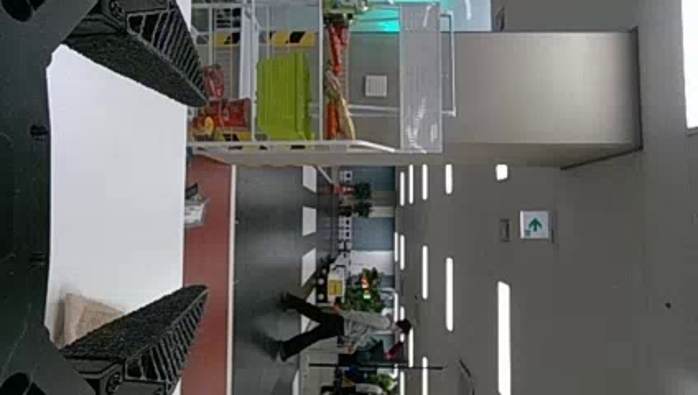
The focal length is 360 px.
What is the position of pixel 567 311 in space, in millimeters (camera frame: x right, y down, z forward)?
(1700, 906, 2757)

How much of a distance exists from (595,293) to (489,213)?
2.046m

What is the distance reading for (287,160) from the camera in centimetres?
263.1

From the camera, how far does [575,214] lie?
2.670 m

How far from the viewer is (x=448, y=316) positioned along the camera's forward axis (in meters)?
6.219

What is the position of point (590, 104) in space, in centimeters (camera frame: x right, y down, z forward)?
(140.0, -53.2, 205.2)

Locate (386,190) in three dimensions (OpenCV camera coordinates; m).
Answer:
(1.015, -0.160, 9.861)

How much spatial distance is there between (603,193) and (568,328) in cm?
111.3

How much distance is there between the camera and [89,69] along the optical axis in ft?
1.166

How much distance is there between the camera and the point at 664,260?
188.4cm

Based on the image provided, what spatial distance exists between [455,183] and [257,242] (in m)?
3.649

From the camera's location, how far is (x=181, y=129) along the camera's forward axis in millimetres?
543

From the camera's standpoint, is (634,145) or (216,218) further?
(216,218)

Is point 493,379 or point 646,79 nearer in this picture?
point 646,79

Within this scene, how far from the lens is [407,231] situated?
8.999 meters

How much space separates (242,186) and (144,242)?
2.959m

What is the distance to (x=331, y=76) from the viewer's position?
1485mm

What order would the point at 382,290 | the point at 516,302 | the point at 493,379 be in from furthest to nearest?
the point at 382,290 → the point at 493,379 → the point at 516,302

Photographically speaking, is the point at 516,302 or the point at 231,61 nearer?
the point at 231,61

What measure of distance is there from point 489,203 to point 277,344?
10.606ft

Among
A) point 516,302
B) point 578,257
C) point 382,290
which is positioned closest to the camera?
point 578,257

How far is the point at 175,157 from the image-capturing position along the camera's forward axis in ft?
1.714

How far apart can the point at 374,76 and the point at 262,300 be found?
9.197 feet
